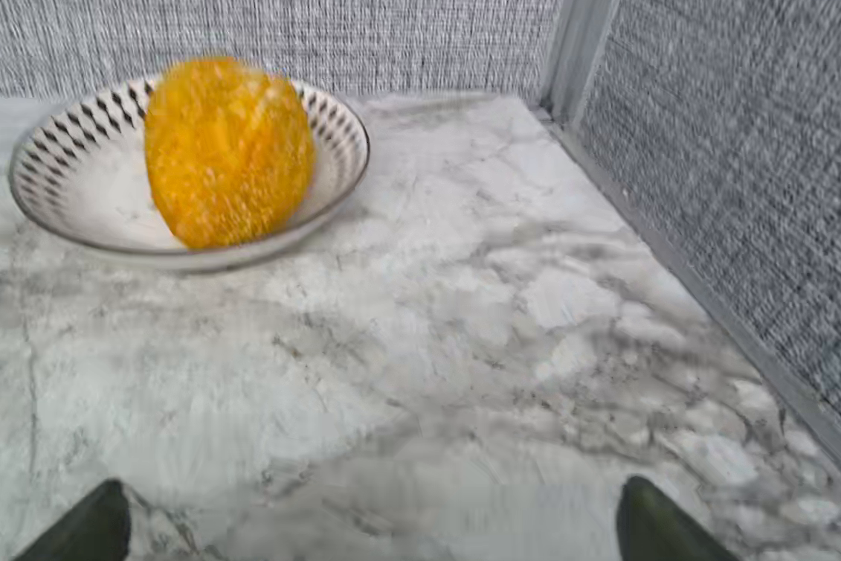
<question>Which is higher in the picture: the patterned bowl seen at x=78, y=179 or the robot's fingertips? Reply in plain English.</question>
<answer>In the picture, the patterned bowl seen at x=78, y=179 appears higher than the robot's fingertips.</answer>
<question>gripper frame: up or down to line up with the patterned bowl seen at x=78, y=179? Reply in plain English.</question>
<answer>Move the gripper down.</answer>
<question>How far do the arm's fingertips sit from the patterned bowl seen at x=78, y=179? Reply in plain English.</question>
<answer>It measures 29.3 cm.</answer>
